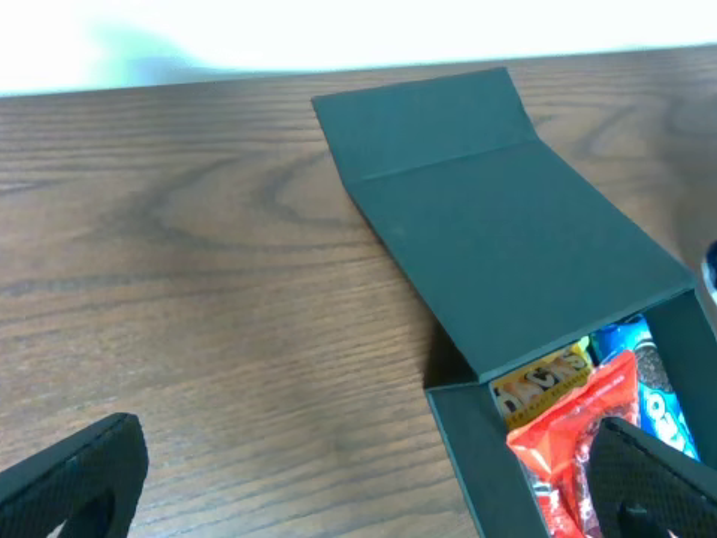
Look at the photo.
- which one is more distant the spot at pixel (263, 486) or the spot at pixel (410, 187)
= spot at pixel (410, 187)
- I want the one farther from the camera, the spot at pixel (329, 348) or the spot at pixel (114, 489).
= spot at pixel (329, 348)
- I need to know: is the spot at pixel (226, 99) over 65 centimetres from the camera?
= No
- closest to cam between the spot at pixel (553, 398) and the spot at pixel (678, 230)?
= spot at pixel (553, 398)
